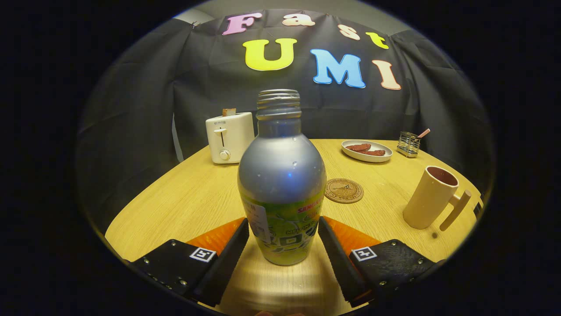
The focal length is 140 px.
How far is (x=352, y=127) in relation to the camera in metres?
0.767

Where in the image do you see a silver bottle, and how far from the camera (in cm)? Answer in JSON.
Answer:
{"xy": [282, 175], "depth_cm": 8.0}

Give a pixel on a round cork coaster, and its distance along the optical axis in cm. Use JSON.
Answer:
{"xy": [344, 191], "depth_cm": 26.2}

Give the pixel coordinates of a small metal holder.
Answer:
(408, 144)

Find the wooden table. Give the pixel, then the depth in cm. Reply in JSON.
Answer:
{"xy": [184, 202], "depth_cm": 24.3}

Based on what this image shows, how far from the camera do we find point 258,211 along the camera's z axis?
0.295 feet

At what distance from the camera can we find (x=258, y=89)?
65.5 centimetres

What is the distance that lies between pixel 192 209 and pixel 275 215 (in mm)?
230

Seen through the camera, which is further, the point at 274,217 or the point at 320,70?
the point at 320,70

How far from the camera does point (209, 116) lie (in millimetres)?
683

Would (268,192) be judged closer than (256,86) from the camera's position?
Yes

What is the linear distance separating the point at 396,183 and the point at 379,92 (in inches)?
30.85

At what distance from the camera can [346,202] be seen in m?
0.232

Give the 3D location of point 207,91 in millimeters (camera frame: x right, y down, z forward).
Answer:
(-428, -457, 619)

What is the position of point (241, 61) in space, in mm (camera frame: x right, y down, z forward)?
(-242, -649, 567)

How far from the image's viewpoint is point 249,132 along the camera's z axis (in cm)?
45.2

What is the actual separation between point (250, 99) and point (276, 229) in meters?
0.750

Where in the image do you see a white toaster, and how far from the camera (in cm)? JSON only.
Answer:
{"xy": [229, 137], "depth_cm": 37.3}

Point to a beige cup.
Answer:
(432,197)

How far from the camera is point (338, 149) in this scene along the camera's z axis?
0.529 m

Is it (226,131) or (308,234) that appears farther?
(226,131)

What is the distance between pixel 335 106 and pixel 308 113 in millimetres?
163

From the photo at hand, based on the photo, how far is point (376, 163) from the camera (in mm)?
383
